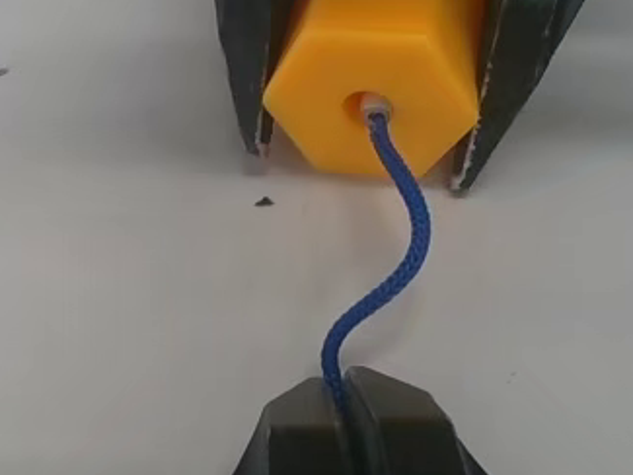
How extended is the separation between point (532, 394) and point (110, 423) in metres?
0.056

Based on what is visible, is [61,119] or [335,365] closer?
[335,365]

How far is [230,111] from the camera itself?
5.36 inches

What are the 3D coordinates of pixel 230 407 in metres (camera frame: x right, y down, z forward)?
(-0.011, 0.023, 0.099)

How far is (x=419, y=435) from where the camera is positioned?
0.075 m

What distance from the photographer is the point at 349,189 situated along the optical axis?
0.409ft

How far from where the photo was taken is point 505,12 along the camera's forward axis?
11.0 cm

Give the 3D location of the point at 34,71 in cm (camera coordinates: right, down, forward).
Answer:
(-5.3, -3.1, 14.4)

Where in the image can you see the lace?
(386,287)

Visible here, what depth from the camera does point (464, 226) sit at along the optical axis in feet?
0.394

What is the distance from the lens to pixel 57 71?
0.144 m

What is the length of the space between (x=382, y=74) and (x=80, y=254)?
5.2 centimetres

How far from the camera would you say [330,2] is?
109 mm

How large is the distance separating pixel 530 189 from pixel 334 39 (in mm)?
42

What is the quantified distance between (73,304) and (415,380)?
0.050 meters

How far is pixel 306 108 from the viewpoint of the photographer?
0.375ft
